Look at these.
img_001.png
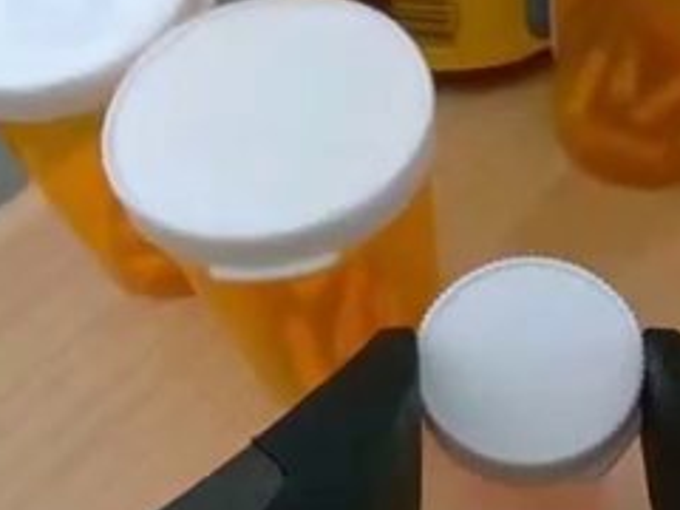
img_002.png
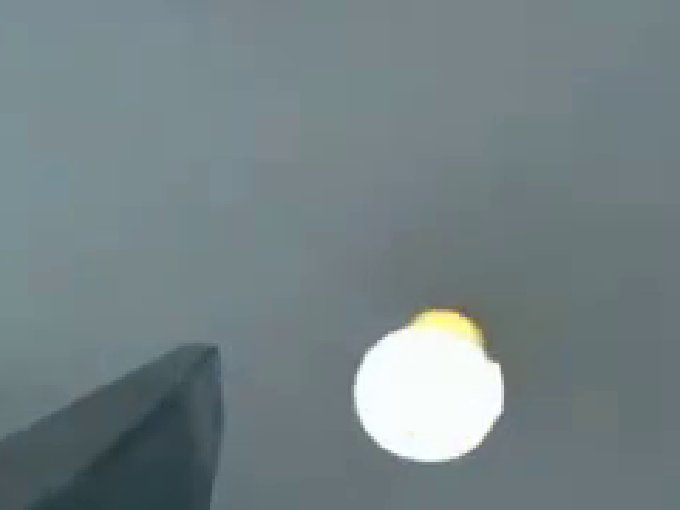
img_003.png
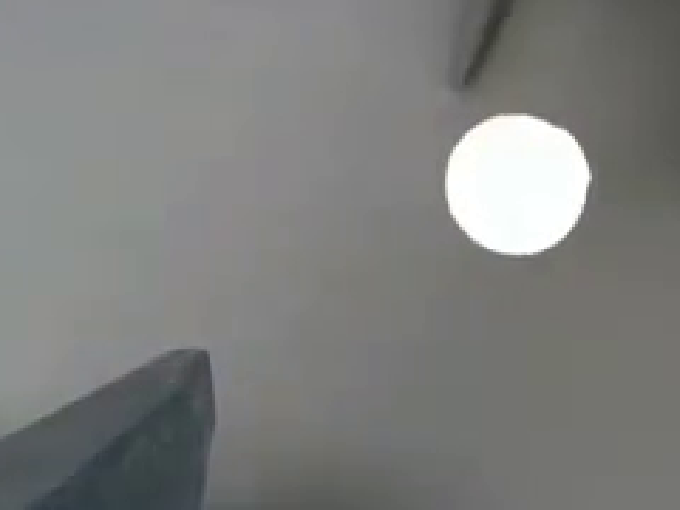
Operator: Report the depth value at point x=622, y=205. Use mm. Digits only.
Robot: 229
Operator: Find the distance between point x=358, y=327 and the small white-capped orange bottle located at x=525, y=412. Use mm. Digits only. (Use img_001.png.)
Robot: 43
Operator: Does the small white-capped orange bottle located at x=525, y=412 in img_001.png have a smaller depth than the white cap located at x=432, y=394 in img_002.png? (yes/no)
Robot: Yes
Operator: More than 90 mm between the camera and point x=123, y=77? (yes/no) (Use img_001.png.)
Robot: Yes
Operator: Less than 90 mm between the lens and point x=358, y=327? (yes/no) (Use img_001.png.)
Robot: No
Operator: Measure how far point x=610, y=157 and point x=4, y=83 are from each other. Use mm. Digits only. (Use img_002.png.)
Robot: 166
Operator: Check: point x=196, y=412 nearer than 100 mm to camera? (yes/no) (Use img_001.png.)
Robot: No
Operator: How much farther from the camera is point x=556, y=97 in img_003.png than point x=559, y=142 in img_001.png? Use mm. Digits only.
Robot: 33
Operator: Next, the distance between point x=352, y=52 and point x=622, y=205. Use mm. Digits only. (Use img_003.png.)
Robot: 80
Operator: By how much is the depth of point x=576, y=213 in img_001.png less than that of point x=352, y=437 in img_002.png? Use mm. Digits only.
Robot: 66
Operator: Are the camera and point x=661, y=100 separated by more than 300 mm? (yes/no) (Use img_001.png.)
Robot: No
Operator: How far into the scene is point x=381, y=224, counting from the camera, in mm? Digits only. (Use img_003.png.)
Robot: 239
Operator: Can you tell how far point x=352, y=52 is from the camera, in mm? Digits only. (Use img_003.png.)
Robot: 236
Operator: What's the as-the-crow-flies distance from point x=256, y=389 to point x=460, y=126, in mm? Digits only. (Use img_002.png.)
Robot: 90
